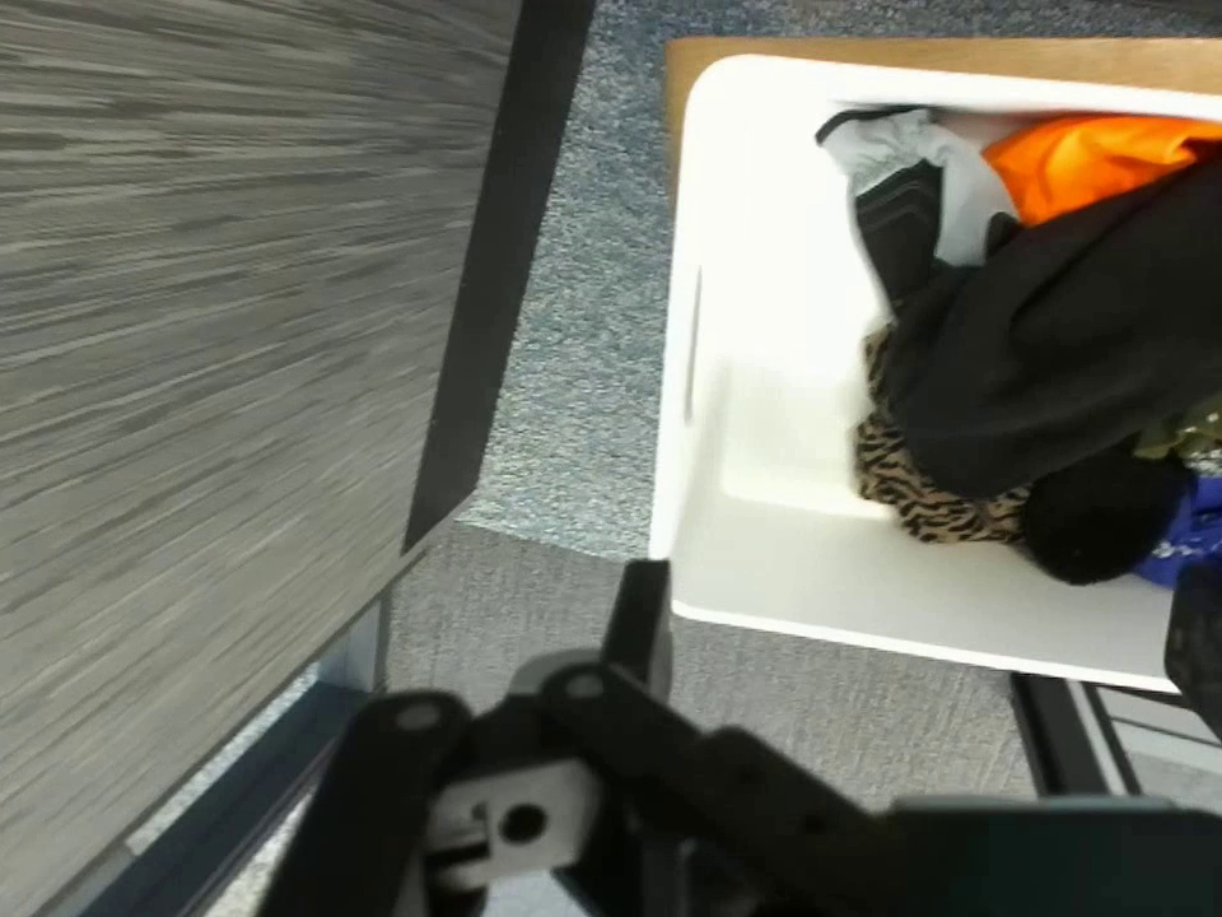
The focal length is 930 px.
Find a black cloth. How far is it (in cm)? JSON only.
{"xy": [1178, 284], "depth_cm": 48.6}
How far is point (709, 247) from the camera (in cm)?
52.1
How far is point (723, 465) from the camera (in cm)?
65.8
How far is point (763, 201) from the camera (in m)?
0.583
